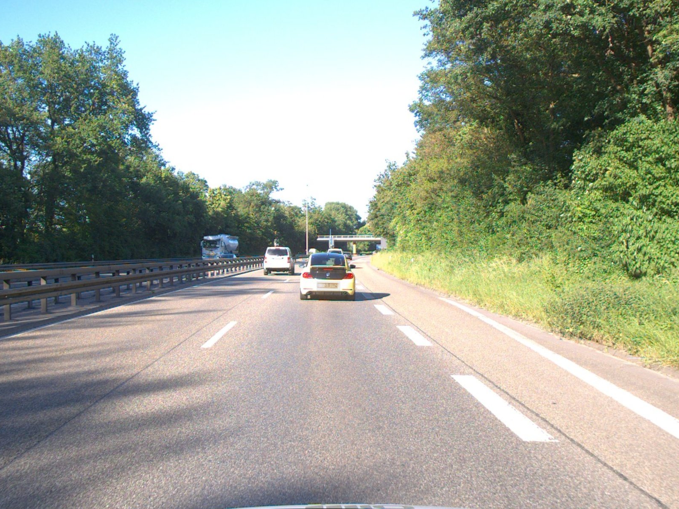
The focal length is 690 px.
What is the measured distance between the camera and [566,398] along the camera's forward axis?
745 cm

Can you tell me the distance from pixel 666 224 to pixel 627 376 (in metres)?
10.9

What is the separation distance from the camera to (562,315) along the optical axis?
13.6m

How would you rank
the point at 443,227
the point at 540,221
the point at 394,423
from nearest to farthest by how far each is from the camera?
the point at 394,423, the point at 540,221, the point at 443,227

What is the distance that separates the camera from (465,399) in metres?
7.31

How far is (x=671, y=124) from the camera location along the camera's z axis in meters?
18.3

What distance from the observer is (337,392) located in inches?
296

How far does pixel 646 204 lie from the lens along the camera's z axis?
62.9 feet

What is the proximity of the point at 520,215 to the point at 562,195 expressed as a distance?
6.44 m

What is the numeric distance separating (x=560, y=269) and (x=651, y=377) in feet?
50.4

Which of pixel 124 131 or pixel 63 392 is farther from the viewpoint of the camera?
pixel 124 131

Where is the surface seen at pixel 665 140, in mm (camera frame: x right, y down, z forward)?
(8675, -2901, 18435)

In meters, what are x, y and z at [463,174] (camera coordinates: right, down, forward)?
(7.26, -4.47, 40.45)

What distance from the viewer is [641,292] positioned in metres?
12.6

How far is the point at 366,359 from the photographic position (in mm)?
9820

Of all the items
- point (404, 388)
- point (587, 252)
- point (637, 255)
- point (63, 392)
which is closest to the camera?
point (63, 392)

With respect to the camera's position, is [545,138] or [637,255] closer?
[637,255]

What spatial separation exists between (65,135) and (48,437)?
5571 centimetres

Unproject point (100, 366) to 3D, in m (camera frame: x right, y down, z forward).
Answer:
(-3.12, 1.39, 8.89)

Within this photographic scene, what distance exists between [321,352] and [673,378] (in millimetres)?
4797

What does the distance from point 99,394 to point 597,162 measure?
17.1 m

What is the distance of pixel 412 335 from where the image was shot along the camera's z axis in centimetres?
1276

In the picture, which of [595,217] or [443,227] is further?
[443,227]
